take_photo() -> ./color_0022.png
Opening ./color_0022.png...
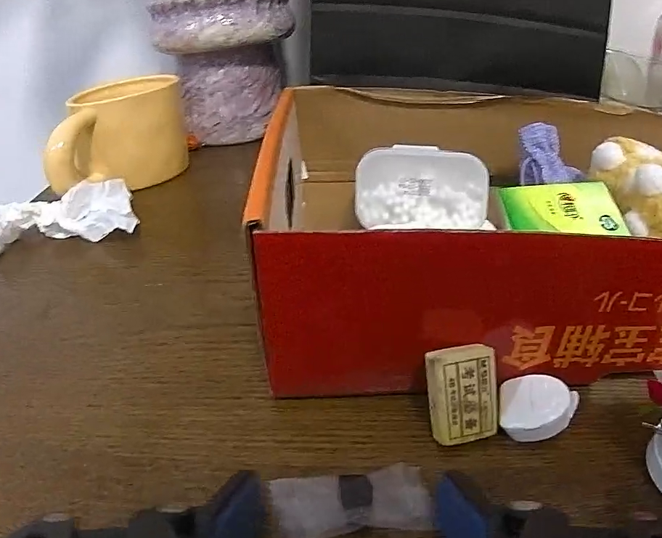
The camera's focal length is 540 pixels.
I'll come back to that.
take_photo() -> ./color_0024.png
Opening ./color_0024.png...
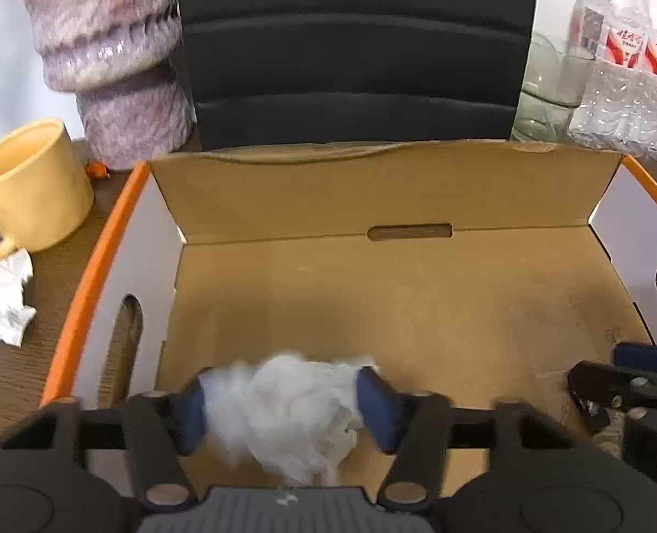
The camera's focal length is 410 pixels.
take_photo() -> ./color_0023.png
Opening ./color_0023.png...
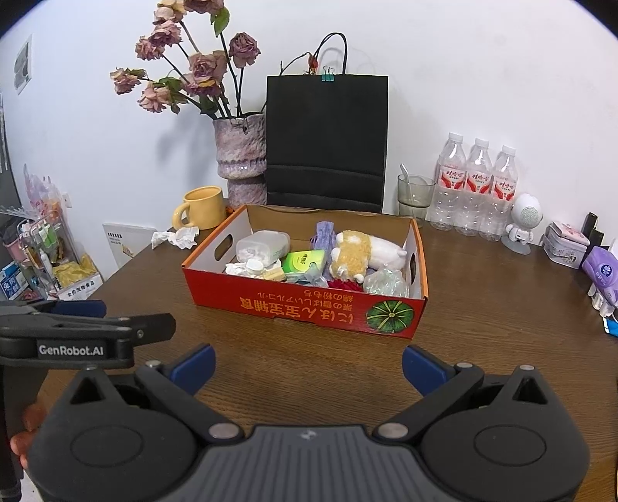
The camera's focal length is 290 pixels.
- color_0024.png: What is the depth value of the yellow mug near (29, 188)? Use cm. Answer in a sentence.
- The z-distance from the camera to the yellow mug near (29, 188) is 23.6 centimeters.
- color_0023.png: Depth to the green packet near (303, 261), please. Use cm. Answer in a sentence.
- Relative to the camera, the green packet near (303, 261) sits at a depth of 45.1 centimeters.
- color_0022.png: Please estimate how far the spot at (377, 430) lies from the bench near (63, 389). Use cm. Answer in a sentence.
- The spot at (377, 430) and the bench near (63, 389) sit about 13.6 centimeters from each other.
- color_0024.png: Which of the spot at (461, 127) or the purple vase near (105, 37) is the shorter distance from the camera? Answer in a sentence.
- Of the spot at (461, 127) and the purple vase near (105, 37), nearest the camera position is the purple vase near (105, 37).
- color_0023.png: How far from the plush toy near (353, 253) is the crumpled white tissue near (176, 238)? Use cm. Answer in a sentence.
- The segment joining the crumpled white tissue near (176, 238) and the plush toy near (353, 253) has a length of 39.4 centimeters.
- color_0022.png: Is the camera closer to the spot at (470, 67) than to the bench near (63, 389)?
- No
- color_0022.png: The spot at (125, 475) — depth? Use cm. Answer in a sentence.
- Relative to the camera, the spot at (125, 475) sits at a depth of 17.1 centimeters.
